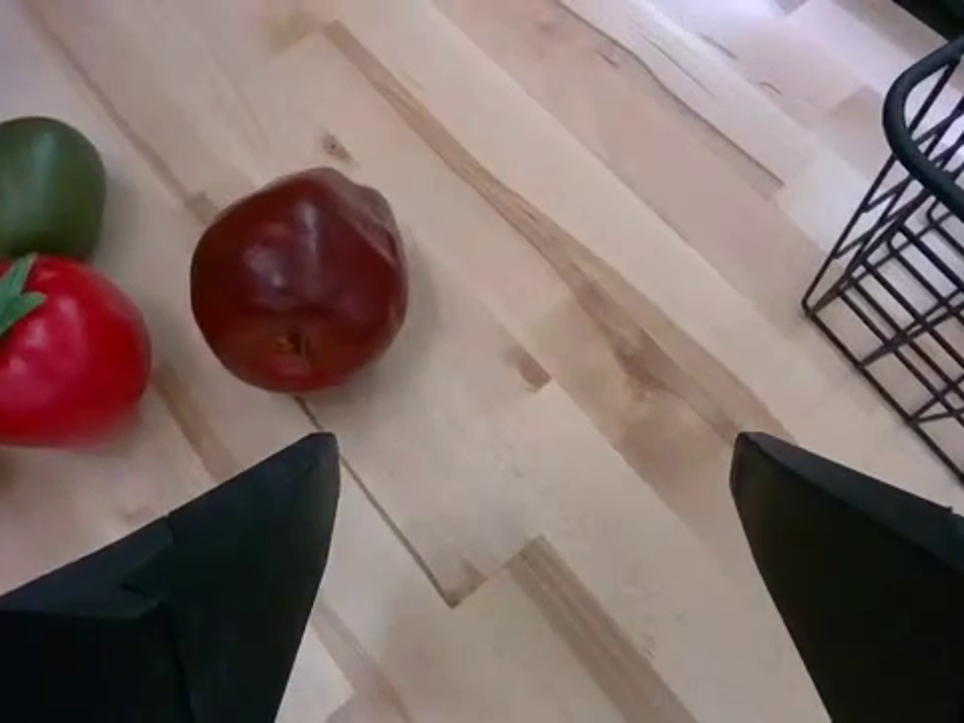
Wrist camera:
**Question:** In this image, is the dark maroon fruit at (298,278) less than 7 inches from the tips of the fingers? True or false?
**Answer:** True

